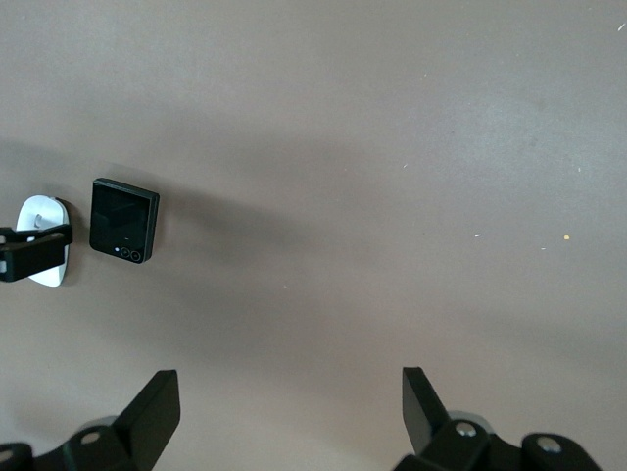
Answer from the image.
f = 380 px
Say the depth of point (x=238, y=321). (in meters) 0.442
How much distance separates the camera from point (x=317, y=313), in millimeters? 422
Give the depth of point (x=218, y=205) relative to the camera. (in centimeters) 41.1
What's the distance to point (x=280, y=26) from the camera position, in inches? 14.0
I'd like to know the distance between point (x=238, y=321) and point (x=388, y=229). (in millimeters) 203
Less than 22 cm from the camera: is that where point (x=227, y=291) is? No
